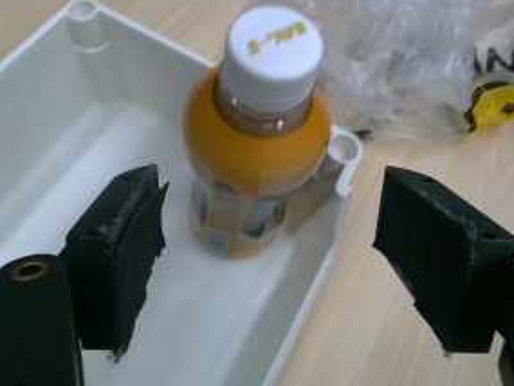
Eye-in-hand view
On screen, must the white cap at (x=275, y=45) move down or up to reach the bottle?
=> down
Given a 3 inches finger opening, is the white cap at (x=275, y=45) narrow enough? Yes or no?
=> yes
